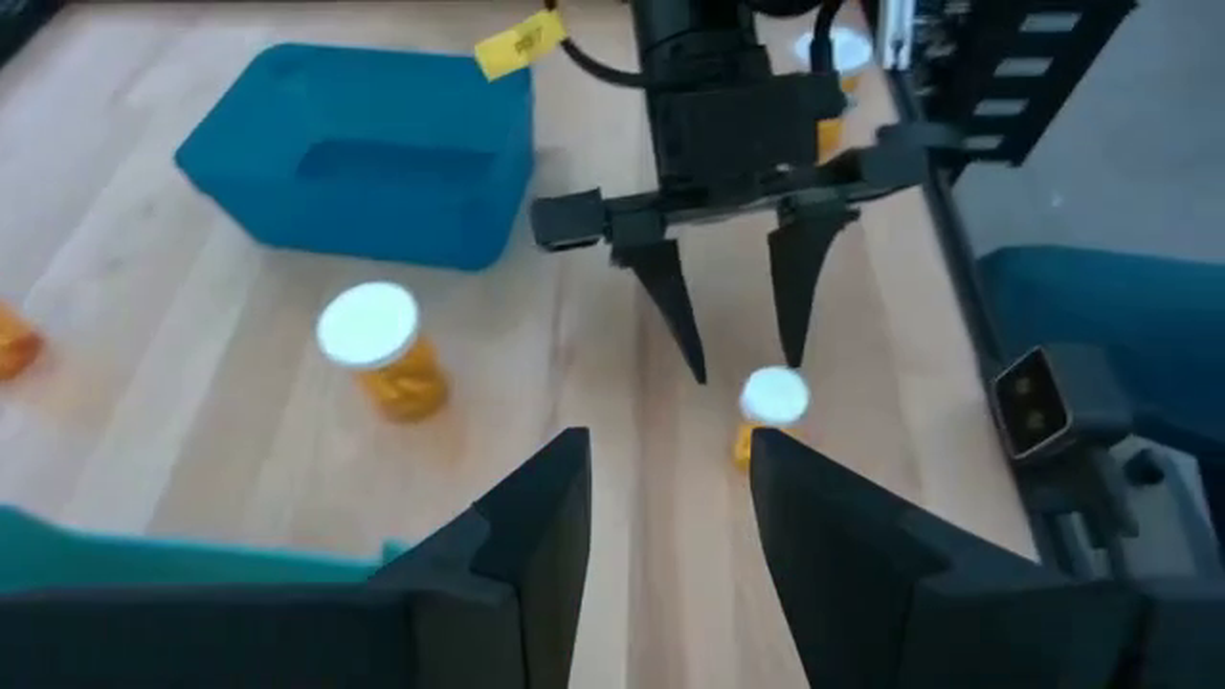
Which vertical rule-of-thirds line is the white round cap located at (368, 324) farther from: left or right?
right
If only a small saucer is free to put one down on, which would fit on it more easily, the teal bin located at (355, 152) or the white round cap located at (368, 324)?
the white round cap
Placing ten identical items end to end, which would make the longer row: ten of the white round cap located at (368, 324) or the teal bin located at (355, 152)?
the teal bin
